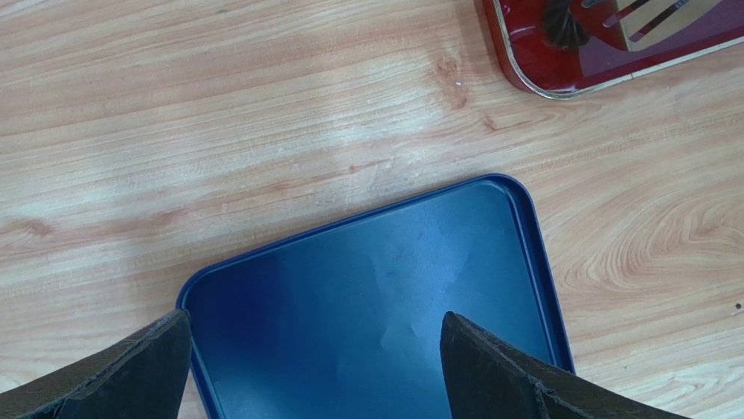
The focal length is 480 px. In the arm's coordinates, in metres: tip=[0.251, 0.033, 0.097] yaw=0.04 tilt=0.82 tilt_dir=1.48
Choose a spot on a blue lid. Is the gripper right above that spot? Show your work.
Blue lid: pixel (382, 329)
Where the gripper would land: (289, 293)
Gap right in the picture: about 0.048 m
Gap up in the picture: about -0.019 m
Picture right, in the arm's axes = (cos(yaw), sin(yaw)) = (cos(0.04), sin(0.04)) = (0.999, 0.040)
Picture up, in the arm's axes = (-sin(yaw), cos(yaw)) = (-0.040, 0.999)
Move = gap right * picture right + gap up * picture up = 0.048 * (0.999, 0.040) + (-0.019) * (-0.040, 0.999) = (0.049, -0.017) m
Goal = tip + move = (0.251, 0.033) + (0.049, -0.017) = (0.300, 0.016) m
Length of the move = sqrt(0.049^2 + (-0.017)^2) = 0.052 m
Lined up (within 0.02 m)? 0.052 >= 0.02, so no
